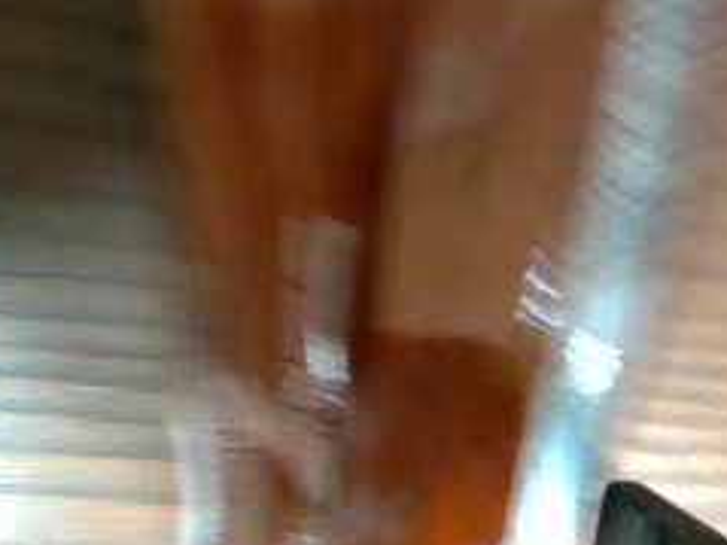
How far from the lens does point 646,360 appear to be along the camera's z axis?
13.1 cm

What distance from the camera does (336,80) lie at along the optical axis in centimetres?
8.3

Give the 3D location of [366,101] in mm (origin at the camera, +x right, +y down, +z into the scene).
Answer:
(0, -15, 85)

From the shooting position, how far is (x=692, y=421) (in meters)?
0.144

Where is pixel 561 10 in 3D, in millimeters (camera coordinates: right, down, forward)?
(17, -24, 92)

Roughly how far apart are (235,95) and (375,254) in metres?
0.021

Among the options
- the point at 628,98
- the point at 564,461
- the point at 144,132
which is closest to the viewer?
the point at 144,132

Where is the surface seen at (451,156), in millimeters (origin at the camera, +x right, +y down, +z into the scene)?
(8, -11, 92)

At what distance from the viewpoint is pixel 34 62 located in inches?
3.06

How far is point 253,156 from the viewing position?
0.084m

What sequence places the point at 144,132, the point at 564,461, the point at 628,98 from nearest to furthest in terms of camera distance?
the point at 144,132 → the point at 628,98 → the point at 564,461

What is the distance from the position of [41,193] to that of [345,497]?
1.75 inches

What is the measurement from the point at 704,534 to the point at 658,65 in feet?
0.148

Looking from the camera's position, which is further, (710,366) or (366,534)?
(710,366)

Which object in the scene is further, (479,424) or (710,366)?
(710,366)

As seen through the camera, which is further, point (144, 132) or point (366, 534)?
point (366, 534)

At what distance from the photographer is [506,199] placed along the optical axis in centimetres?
9.8

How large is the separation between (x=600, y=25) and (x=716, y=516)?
9.1 centimetres

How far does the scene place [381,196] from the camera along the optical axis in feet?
0.295

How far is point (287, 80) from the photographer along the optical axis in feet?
0.269

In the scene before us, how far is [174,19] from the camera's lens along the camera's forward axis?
0.077m

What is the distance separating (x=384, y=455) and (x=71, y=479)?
1.28 inches
